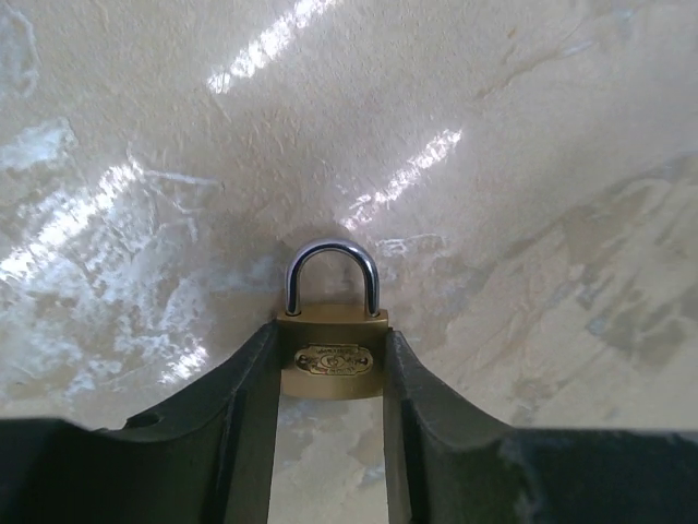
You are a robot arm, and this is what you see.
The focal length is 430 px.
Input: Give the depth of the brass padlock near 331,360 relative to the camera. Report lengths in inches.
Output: 5.7 inches
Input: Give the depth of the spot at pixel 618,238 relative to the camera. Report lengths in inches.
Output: 6.8 inches
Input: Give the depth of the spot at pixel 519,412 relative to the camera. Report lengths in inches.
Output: 7.5 inches
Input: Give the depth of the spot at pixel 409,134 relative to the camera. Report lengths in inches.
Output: 5.5 inches
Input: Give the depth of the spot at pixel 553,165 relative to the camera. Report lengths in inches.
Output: 6.1 inches
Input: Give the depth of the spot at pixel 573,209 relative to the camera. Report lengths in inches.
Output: 6.4 inches
